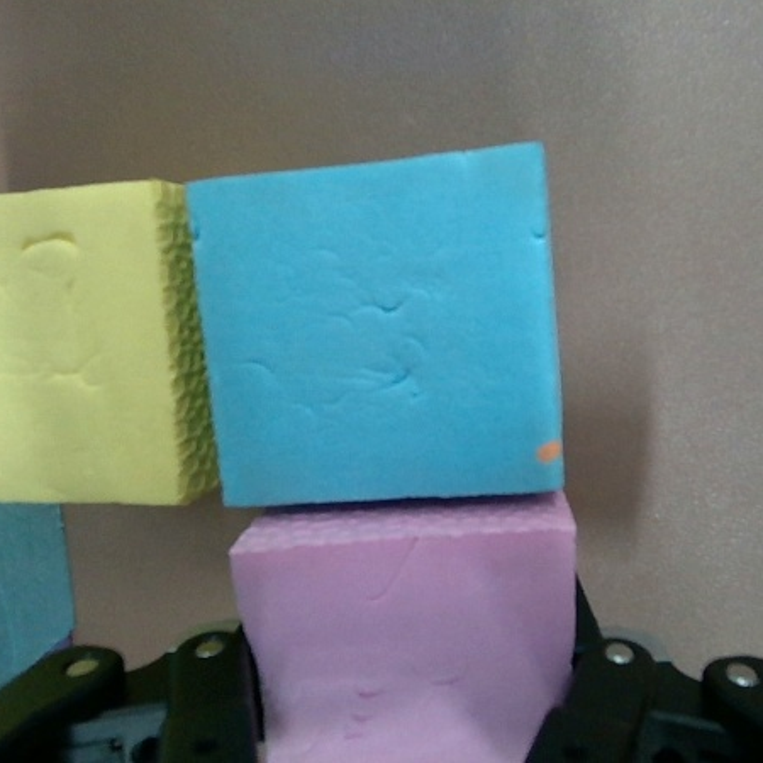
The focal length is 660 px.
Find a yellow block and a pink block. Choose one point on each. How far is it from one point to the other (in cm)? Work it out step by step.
Yellow block: pixel (53, 348), depth ≈ 11.8 cm
Pink block: pixel (404, 628), depth ≈ 11.6 cm
Gap across the image ≈ 8.1 cm
Depth gap = 11.8 − 11.6 = 0.2 cm
Straight-line distance = √(gap across the image² + depth gap²) = √(8.1² + 0.2²) = 8.1 cm
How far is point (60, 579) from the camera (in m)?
0.187
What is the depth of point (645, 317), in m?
0.163
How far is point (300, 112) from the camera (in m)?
0.166
